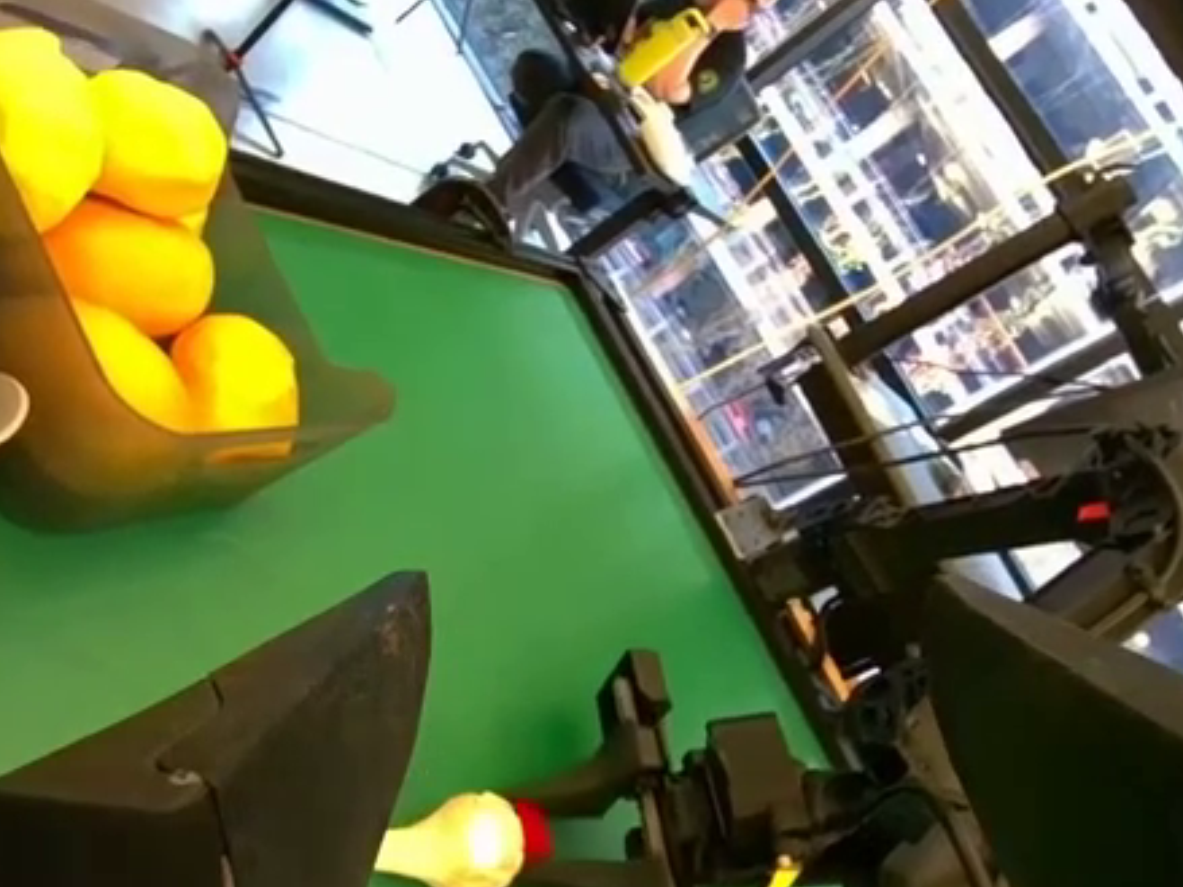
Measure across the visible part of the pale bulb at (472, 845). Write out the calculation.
Physical span ~ 4.6 cm
Endpoints: (417, 825), (521, 864)
Apparent span = sqrt((521 - 417)**2 + (864 - 825)**2) = 111 px
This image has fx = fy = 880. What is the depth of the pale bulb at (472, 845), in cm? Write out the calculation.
Distance = focal length * physical span / apparent span = 880 * 4.6 / 111 = 36.5 cm
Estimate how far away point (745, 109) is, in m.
2.73
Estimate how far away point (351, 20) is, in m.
2.85
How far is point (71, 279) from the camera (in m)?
0.30
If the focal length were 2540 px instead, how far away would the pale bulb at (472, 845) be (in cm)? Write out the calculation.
Distance = focal length * physical span / apparent span = 2540 * 4.6 / 111 = 105.3 cm
